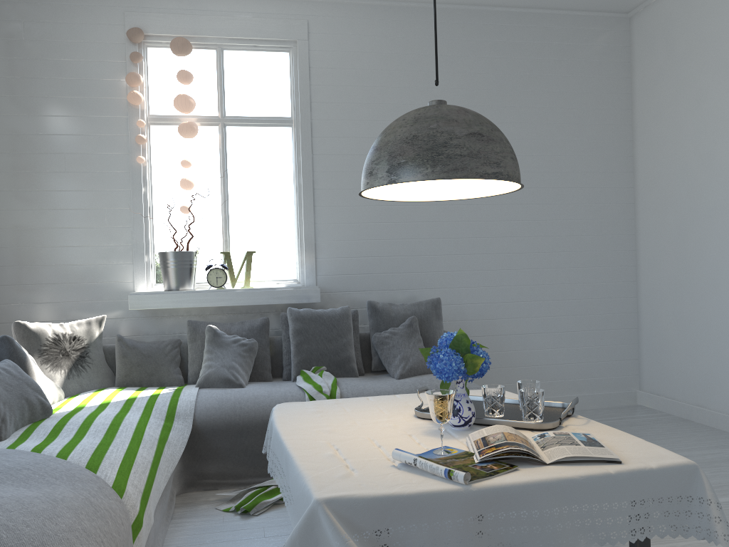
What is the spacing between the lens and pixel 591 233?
19.4ft

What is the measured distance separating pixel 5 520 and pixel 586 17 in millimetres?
5981

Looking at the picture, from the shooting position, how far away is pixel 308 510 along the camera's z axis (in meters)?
1.63

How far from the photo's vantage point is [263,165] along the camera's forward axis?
539cm

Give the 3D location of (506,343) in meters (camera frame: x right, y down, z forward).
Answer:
(1.29, 0.53, 5.74)

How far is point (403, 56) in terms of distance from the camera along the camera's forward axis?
554cm

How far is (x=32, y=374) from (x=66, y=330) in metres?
0.90

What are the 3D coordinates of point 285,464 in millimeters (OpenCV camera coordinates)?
(-268, 609, 2149)

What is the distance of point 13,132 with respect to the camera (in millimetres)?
4952

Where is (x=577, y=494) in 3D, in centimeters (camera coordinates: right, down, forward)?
(58, 57, 172)

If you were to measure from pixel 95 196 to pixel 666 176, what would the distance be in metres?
4.83

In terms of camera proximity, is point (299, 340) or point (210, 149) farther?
point (210, 149)

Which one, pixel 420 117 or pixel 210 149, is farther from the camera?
pixel 210 149

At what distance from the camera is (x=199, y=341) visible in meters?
4.77

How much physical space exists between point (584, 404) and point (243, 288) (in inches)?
130

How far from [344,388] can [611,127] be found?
3.66 meters

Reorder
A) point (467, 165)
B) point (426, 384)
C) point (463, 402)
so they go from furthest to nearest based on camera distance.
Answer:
point (426, 384)
point (463, 402)
point (467, 165)

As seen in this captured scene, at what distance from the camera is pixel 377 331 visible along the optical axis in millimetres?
5016

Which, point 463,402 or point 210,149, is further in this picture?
point 210,149

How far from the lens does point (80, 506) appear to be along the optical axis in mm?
2239

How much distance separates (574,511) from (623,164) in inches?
195

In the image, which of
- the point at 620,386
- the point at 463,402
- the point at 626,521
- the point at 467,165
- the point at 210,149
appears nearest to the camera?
the point at 626,521

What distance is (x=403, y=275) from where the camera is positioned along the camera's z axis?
18.2 feet
